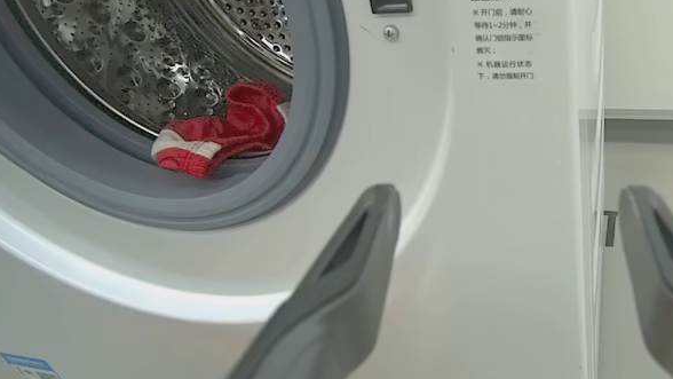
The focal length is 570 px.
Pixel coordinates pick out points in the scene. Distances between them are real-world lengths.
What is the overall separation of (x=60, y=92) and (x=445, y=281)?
1.109 ft

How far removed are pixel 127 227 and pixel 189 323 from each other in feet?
0.281

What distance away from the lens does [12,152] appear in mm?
458

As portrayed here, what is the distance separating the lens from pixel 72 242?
50.4 cm

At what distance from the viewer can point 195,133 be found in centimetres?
48.1

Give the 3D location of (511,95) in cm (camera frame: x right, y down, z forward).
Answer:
(8.2, -4.5, 25.9)

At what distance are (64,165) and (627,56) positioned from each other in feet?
2.391

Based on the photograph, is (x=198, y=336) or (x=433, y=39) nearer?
(x=433, y=39)

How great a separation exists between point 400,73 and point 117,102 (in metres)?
0.311

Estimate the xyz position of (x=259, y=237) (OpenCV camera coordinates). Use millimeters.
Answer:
(-50, 32, 421)

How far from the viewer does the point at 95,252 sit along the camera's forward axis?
0.500 meters

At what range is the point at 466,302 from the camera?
1.175 feet

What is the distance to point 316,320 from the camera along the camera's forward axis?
0.076 metres

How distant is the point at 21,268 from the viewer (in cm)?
51.5

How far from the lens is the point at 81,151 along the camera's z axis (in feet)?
1.542

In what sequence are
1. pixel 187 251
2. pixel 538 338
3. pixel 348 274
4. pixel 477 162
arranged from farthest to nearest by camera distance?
pixel 187 251, pixel 538 338, pixel 477 162, pixel 348 274

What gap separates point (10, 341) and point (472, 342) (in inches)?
17.33

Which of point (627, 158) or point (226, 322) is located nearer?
point (226, 322)

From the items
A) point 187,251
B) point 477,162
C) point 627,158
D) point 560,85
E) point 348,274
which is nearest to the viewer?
point 348,274

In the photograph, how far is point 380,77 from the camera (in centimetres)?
30.3

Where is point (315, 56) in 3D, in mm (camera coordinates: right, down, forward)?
(-11, -70, 307)

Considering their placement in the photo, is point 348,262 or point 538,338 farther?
point 538,338

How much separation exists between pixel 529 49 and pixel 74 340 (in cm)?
47.8
